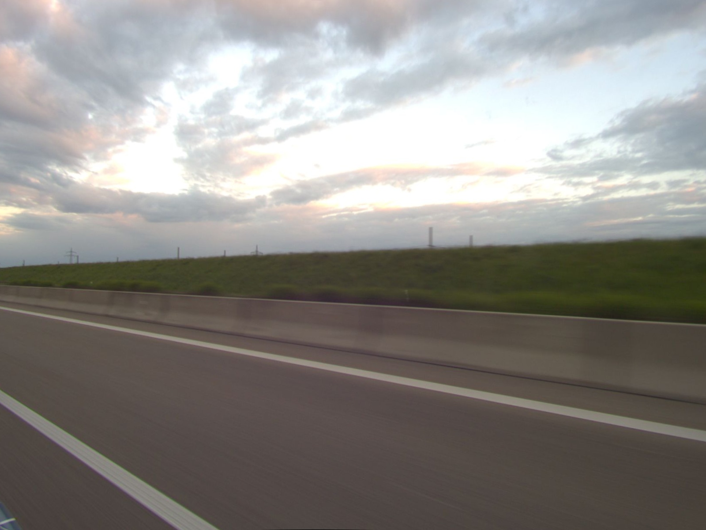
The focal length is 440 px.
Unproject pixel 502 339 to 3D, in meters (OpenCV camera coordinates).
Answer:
(2.09, 1.02, 6.39)

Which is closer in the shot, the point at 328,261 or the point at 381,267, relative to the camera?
the point at 381,267

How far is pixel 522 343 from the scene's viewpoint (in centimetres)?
623

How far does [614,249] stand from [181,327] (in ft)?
89.2

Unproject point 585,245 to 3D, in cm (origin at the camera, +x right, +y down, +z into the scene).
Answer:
(1513, -123, 3011)

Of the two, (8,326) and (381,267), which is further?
(381,267)

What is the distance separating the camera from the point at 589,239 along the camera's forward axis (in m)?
30.4

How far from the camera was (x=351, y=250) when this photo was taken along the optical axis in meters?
42.1

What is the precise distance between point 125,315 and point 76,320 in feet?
7.02

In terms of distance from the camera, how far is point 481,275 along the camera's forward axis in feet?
102

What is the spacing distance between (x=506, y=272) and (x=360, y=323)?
24.7 meters

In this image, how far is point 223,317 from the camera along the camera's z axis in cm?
1023

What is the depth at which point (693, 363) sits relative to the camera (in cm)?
513

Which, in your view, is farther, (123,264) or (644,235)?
(123,264)

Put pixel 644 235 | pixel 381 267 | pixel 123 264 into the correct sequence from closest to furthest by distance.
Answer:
pixel 644 235 < pixel 381 267 < pixel 123 264

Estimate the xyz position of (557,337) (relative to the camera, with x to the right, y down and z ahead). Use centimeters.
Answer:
(266, 92, 599)

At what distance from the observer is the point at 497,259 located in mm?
32402

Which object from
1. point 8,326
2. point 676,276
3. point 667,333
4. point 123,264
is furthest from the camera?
point 123,264

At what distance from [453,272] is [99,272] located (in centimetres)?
6466

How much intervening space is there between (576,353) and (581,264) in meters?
25.3

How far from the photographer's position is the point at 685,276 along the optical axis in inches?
963

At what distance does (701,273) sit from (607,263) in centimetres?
440

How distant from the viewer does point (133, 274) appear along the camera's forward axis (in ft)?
209
